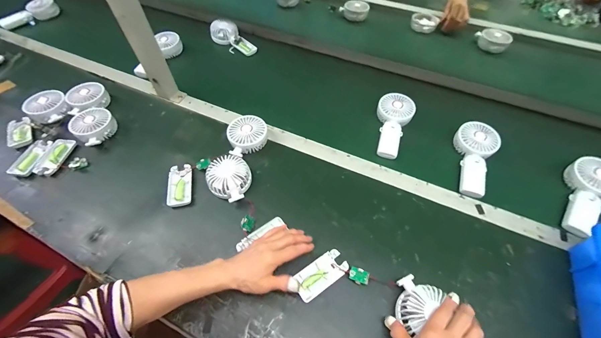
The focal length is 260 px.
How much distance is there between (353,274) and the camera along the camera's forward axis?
0.442m

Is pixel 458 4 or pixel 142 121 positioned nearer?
pixel 142 121

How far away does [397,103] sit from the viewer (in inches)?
25.70

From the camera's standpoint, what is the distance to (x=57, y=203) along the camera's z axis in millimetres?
520

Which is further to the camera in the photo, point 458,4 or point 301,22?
point 301,22

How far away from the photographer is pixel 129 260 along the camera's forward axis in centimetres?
46.7

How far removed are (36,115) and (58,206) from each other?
254 mm

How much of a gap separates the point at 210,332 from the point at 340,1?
3.834ft

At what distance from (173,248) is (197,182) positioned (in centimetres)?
13.4

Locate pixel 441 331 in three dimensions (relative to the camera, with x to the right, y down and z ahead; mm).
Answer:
(186, 214, 348)

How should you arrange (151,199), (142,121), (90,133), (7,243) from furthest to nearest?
(7,243)
(142,121)
(90,133)
(151,199)

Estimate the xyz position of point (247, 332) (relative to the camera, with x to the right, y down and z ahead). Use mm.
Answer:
(-81, 250, 404)

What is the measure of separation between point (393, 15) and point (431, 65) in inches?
9.14

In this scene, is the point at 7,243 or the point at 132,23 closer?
the point at 132,23

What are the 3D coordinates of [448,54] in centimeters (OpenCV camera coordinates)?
(53.7, -41.6, 96.0)

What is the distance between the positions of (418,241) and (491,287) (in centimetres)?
12.9

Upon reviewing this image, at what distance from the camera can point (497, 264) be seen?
46.9cm

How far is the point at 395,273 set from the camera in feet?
1.486

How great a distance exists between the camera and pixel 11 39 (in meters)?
0.832

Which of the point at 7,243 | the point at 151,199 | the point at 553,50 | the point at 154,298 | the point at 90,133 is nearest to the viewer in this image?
the point at 154,298

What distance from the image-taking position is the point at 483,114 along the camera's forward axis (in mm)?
713

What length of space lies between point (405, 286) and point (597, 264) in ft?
0.958

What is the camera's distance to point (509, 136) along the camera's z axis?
0.684 metres
